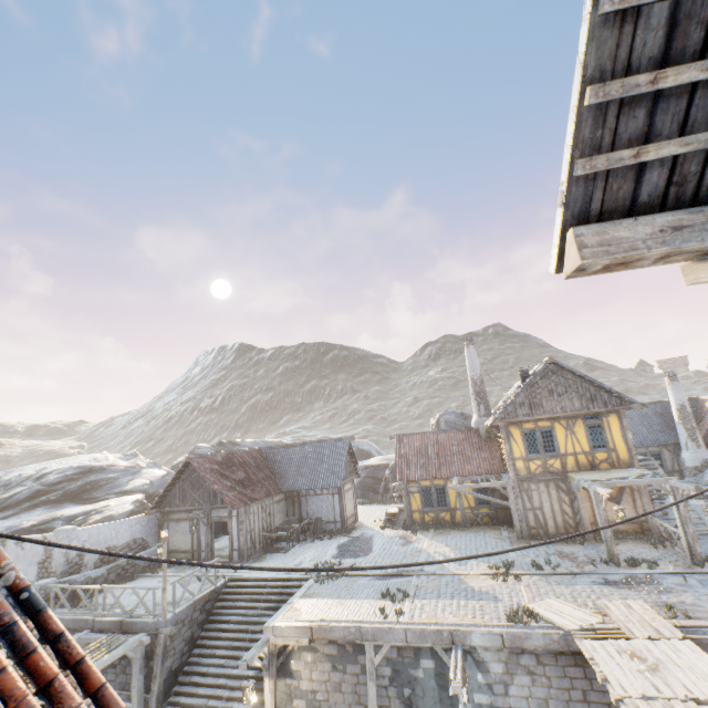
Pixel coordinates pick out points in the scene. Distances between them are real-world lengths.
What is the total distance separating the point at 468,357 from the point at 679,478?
17578mm

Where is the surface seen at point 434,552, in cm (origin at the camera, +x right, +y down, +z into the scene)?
(401, 993, 1770)

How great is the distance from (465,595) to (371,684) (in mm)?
4254

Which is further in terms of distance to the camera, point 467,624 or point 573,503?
point 573,503

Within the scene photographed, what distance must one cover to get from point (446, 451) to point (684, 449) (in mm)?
17243

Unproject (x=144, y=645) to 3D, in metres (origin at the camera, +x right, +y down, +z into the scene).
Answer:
(-7.61, 10.58, 12.84)

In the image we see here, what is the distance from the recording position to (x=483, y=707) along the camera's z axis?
1012 cm

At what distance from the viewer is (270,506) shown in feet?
74.9

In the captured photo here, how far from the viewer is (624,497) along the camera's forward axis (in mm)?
17172

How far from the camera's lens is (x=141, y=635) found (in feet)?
43.0

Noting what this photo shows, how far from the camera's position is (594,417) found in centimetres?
1811

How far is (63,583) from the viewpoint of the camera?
16734mm

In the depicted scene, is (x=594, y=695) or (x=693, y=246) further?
(x=594, y=695)

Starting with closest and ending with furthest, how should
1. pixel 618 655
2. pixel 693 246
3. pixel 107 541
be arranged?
pixel 693 246
pixel 618 655
pixel 107 541

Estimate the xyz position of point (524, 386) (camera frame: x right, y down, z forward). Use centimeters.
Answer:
(894, 171, 1852)

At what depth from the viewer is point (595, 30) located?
1.80 metres

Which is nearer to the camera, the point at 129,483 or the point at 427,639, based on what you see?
the point at 427,639

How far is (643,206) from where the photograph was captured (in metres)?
2.20

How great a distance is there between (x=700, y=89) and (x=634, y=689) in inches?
430

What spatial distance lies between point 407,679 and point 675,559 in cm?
1157

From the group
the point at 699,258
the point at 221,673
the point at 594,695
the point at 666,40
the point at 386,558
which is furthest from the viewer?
the point at 386,558

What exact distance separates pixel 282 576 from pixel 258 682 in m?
3.92

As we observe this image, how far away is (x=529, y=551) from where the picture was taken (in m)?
16.4
